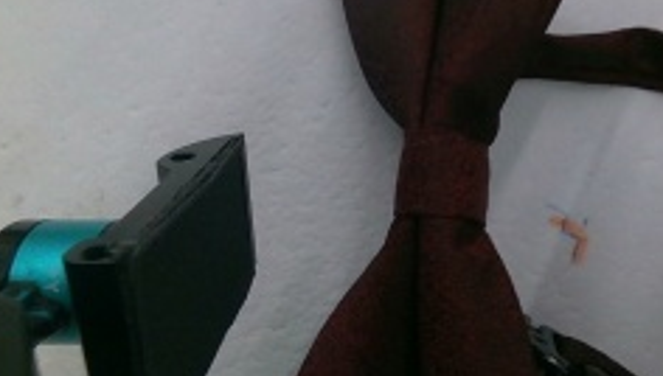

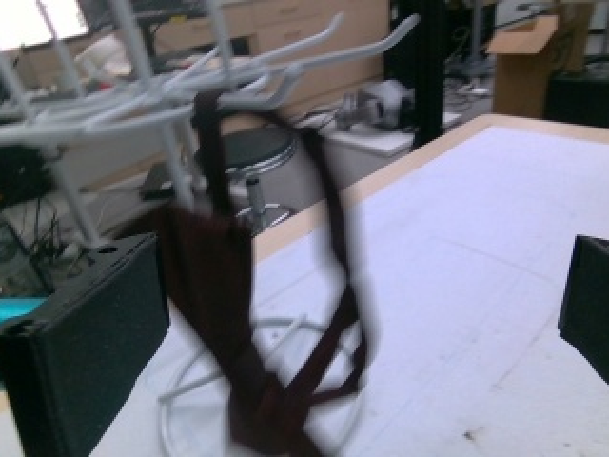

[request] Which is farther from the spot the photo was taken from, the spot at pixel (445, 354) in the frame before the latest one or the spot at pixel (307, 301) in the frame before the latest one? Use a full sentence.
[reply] For the spot at pixel (445, 354) in the frame before the latest one versus the spot at pixel (307, 301) in the frame before the latest one, the deeper object is the spot at pixel (307, 301) in the frame before the latest one.
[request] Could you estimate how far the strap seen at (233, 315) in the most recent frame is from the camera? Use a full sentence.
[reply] The camera is separated from the strap seen at (233, 315) in the most recent frame by 5.2 inches.
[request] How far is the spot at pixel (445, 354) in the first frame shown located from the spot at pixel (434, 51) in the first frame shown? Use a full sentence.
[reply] Taking depth into account, the spot at pixel (445, 354) in the first frame shown and the spot at pixel (434, 51) in the first frame shown are 2.2 inches apart.
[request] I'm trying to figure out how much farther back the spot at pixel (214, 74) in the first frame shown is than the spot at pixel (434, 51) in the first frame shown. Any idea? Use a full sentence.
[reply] Subtracting the depth of the spot at pixel (434, 51) in the first frame shown from that of the spot at pixel (214, 74) in the first frame shown gives 1.2 inches.
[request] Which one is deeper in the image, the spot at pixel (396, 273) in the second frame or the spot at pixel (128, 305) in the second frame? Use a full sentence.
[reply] Between the spot at pixel (128, 305) in the second frame and the spot at pixel (396, 273) in the second frame, the one lying at greater depth is the spot at pixel (396, 273) in the second frame.
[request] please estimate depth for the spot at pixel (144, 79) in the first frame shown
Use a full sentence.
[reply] The image puts the spot at pixel (144, 79) in the first frame shown at a depth of 5.9 inches.
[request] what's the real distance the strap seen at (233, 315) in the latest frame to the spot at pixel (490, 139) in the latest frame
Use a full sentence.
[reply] The direct distance between the strap seen at (233, 315) in the latest frame and the spot at pixel (490, 139) in the latest frame works out to 23.0 inches.
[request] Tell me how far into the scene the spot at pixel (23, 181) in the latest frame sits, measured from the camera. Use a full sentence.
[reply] Looking through the camera, the spot at pixel (23, 181) in the latest frame is about 90.5 inches away.
